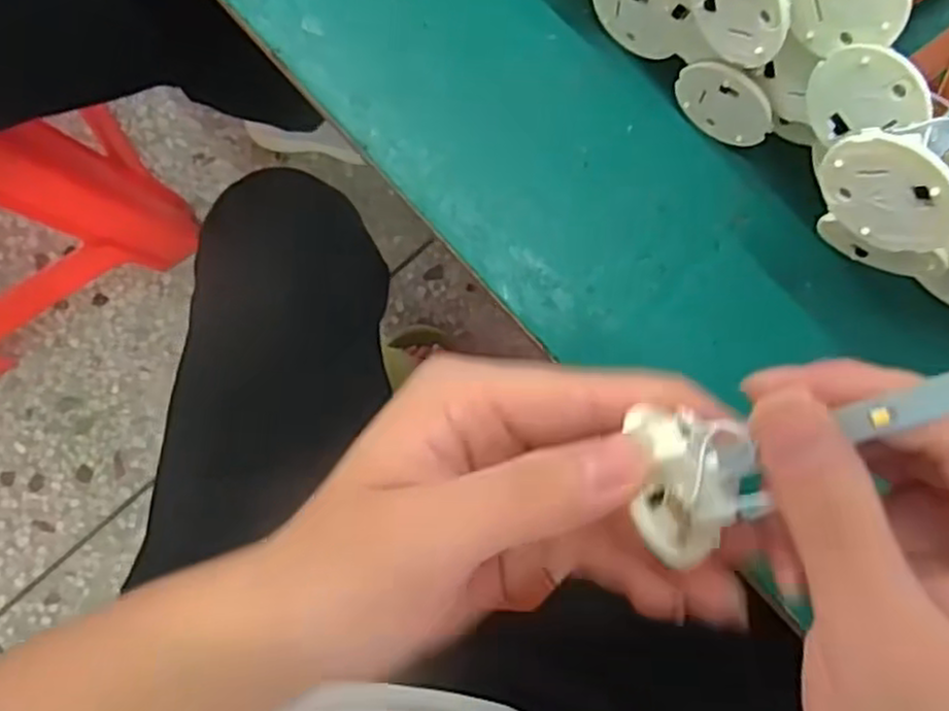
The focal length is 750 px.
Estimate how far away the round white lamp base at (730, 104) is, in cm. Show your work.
Edge pixels: (682, 68), (764, 140)
Actual size ≈ 4.1 cm
Size in pixels = √((764 - 682)² + (140 - 68)²) = 109 px
Distance from the camera = focal length × actual size / size in pixels = 750 × 4.1 / 109 = 28.2 cm
